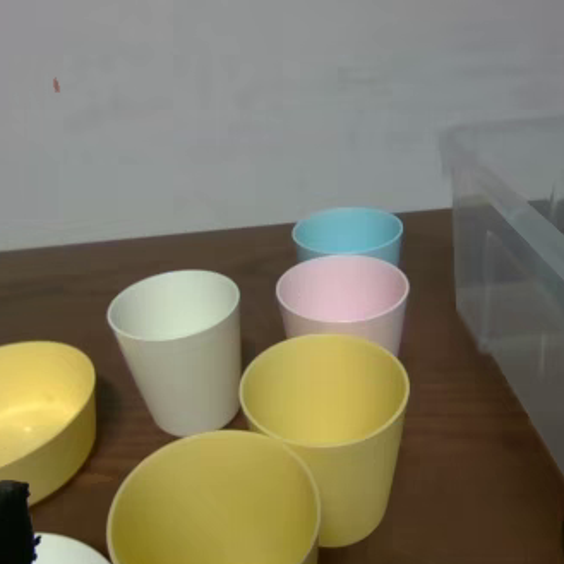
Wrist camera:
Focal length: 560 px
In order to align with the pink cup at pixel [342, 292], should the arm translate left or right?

right

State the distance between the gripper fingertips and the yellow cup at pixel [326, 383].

0.199 meters

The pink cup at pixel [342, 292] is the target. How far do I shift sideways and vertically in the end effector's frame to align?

right: 0.035 meters, then down: 0.075 meters

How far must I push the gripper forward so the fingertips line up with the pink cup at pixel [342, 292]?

0.254 meters

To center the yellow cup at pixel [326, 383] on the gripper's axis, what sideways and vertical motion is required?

right: 0.021 meters, then down: 0.091 meters

